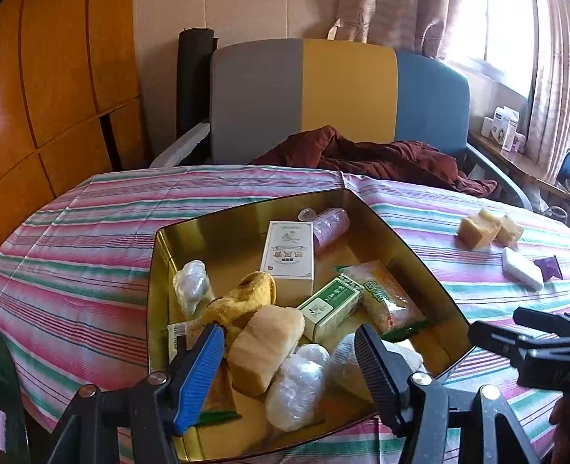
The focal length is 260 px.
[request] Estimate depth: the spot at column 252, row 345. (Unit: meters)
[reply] 0.17 m
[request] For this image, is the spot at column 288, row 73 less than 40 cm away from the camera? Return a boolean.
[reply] False
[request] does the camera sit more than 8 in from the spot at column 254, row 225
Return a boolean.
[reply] True
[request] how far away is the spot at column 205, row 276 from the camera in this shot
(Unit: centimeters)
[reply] 26 cm
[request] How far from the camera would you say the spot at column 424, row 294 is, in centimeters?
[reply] 24 cm
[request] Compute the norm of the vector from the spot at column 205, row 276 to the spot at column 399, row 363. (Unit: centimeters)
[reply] 22 cm
